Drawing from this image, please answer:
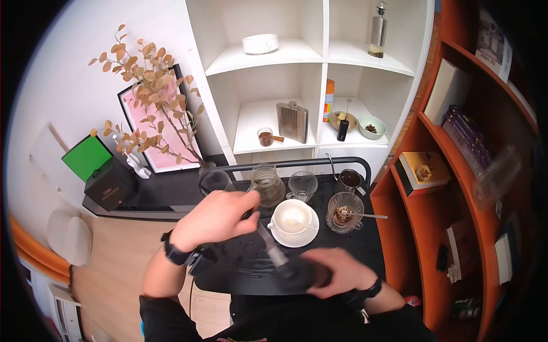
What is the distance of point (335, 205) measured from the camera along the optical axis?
1.544ft

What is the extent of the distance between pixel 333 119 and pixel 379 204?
56.1cm

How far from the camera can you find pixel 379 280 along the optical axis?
27.2cm

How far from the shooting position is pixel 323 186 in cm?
60.7

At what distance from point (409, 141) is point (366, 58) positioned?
393 millimetres

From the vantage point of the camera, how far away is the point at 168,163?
1.196 metres

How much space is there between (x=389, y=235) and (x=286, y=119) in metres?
0.821

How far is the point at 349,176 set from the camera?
523 mm

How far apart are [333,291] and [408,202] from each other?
605 millimetres

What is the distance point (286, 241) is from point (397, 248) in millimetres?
774

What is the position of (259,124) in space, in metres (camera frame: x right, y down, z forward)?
(-0.082, -0.266, 0.821)

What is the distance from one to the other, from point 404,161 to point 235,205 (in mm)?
740

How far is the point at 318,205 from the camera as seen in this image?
56.2cm

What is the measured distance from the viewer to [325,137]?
2.316ft

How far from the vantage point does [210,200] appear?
9.94 inches

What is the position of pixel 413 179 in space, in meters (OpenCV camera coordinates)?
(0.570, 0.000, 0.563)

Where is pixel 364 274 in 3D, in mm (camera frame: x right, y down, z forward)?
(159, 172, 253)

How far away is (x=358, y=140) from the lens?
688 mm
